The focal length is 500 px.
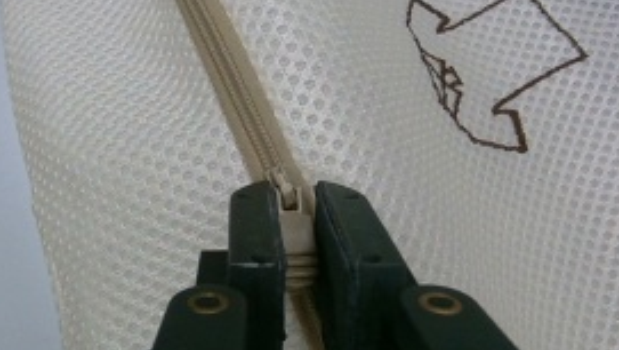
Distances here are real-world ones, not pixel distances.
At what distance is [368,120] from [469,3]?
0.324ft

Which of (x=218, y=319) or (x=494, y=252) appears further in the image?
(x=494, y=252)

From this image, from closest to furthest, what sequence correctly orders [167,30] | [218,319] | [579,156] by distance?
1. [218,319]
2. [167,30]
3. [579,156]

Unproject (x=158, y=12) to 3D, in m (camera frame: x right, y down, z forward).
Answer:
(-0.046, -0.050, 0.149)

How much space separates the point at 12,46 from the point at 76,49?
26 millimetres

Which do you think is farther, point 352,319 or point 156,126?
point 156,126

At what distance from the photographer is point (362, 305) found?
2.89 inches

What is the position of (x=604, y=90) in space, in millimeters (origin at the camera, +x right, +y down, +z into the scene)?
(97, -28, 178)

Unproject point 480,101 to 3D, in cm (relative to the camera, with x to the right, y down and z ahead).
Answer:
(5.7, -2.5, 17.7)

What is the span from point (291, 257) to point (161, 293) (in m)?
0.029

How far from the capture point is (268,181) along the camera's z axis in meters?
0.097

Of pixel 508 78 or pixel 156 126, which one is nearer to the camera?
pixel 156 126

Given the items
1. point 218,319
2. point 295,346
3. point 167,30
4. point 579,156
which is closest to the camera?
point 218,319

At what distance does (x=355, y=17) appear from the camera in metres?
0.149

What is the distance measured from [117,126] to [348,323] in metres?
0.085

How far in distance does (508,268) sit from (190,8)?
0.114m

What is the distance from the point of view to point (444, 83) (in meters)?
0.179

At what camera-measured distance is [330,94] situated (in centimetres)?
12.1

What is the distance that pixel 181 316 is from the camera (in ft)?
0.208

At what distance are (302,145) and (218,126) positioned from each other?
0.064 ft

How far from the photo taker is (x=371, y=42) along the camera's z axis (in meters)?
0.146

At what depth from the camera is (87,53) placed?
0.487 feet

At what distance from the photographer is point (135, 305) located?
9.8cm
